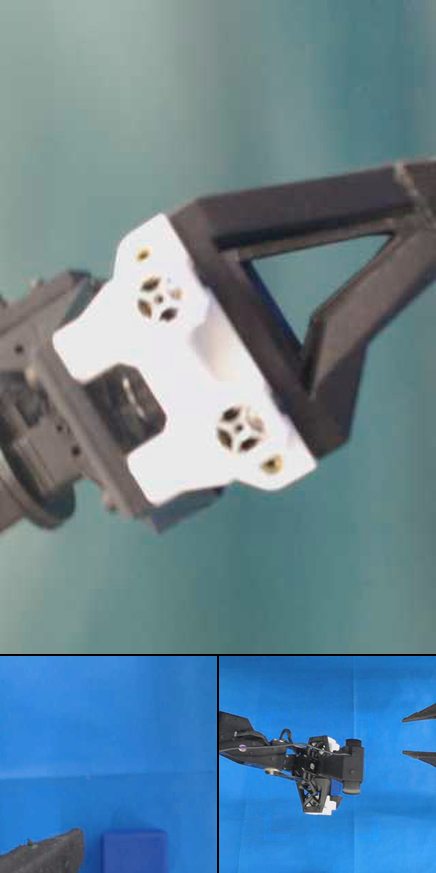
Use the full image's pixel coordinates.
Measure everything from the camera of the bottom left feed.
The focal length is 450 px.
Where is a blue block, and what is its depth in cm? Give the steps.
Pixel: (135, 862)
Edge pixels: (101, 863), (168, 862)
Size in pixels = √((168 − 101)² + (863 − 862)²) = 67 px
Actual size ≈ 4.0 cm
Distance = focal length × actual size / size in pixels = 450 × 4.0 / 67 = 26.9 cm
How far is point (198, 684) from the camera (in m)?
0.311
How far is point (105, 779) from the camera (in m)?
0.307
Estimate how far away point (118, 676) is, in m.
0.308
